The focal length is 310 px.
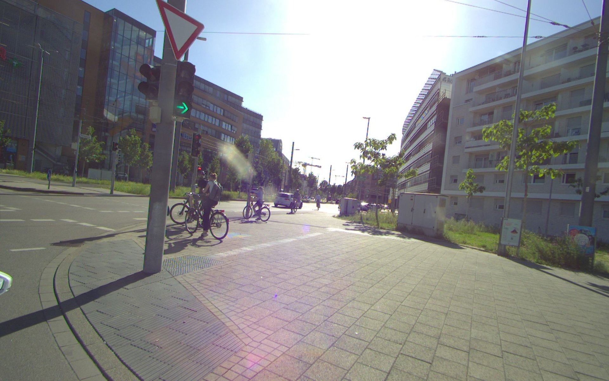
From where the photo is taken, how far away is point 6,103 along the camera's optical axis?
4349 centimetres

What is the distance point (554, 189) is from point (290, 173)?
35324 millimetres

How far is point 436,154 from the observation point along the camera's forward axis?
5214cm

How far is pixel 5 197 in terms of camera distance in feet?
39.9

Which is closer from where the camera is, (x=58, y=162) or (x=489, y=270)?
(x=489, y=270)

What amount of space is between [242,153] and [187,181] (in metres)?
50.3

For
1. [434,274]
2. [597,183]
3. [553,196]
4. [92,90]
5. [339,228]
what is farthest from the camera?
[92,90]

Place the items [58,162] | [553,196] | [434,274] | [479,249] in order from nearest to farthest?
[434,274] < [479,249] < [553,196] < [58,162]

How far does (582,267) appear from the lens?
29.9 feet

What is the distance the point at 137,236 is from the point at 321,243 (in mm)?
4967

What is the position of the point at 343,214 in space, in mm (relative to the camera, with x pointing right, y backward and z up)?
(2840, -23570, -1124)

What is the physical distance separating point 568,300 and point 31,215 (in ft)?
42.7

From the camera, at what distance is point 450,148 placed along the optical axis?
154 feet

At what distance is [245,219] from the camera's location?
1515cm

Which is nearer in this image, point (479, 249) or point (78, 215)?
point (78, 215)

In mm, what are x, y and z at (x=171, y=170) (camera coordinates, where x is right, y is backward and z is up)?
(-2158, -5030, 441)

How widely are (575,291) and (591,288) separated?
2.58 ft

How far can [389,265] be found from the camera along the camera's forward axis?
7.05 metres

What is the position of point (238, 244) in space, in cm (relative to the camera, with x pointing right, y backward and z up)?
(-172, -794, -110)

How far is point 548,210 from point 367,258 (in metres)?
36.2

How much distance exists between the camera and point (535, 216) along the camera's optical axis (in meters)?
35.2

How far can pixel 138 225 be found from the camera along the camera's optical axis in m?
10.1

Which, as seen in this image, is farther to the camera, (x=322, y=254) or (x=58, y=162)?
(x=58, y=162)
